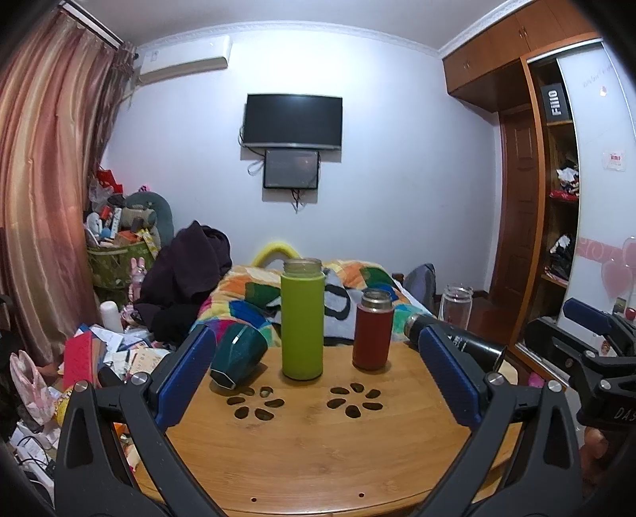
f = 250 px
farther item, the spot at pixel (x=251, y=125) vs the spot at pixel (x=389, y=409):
the spot at pixel (x=251, y=125)
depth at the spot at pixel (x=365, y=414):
0.27m
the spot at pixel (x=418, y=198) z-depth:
1.95m
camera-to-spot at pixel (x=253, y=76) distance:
1.54m
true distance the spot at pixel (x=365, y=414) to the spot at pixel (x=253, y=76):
2.19m
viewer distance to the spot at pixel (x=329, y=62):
1.58m
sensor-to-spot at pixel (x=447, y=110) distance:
1.80m
